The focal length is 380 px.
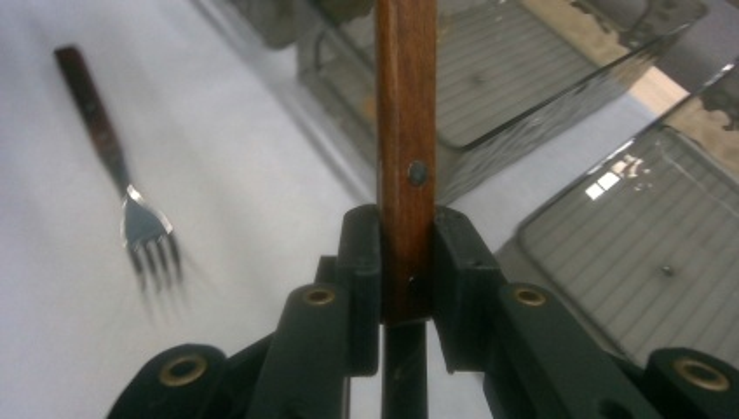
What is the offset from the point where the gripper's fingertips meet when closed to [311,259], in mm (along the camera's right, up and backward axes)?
(-42, -22, -109)

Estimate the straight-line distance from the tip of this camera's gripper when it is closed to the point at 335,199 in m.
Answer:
0.13

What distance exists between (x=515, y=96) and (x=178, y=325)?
11.35 inches

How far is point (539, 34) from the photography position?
355 millimetres

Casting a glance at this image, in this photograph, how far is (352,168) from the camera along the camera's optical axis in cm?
25.5

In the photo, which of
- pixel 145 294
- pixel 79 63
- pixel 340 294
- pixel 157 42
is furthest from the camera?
pixel 157 42

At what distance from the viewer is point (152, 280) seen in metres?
0.20

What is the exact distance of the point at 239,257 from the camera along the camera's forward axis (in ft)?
0.71

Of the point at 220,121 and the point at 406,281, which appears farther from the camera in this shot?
the point at 220,121

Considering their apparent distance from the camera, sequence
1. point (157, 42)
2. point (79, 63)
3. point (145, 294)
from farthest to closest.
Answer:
point (157, 42), point (79, 63), point (145, 294)

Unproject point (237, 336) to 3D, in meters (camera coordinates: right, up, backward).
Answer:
(-0.068, -0.065, -0.196)

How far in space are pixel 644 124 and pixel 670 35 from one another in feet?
0.29

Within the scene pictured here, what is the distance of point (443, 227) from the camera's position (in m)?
0.09

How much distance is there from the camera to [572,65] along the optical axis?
1.112 ft

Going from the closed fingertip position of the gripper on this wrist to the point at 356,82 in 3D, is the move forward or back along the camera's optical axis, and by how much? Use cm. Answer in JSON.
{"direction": "forward", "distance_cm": 10.5}

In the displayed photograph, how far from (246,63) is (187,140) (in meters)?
0.08

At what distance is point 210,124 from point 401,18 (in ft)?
0.70

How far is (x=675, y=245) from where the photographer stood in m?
0.26

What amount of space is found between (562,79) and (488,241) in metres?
0.18

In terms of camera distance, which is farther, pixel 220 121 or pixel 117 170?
pixel 220 121

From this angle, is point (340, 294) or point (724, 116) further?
point (724, 116)

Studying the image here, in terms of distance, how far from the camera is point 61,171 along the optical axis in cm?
22.5

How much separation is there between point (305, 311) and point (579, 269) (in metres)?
0.23

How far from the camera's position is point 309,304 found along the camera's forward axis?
6.6 centimetres

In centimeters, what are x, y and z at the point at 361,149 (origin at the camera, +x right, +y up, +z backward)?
(-0.5, 4.0, -25.2)

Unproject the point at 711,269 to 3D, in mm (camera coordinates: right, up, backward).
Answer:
(235, -41, -257)

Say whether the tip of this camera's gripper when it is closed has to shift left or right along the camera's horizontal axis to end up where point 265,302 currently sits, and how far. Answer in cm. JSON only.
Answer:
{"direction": "left", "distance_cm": 6.5}
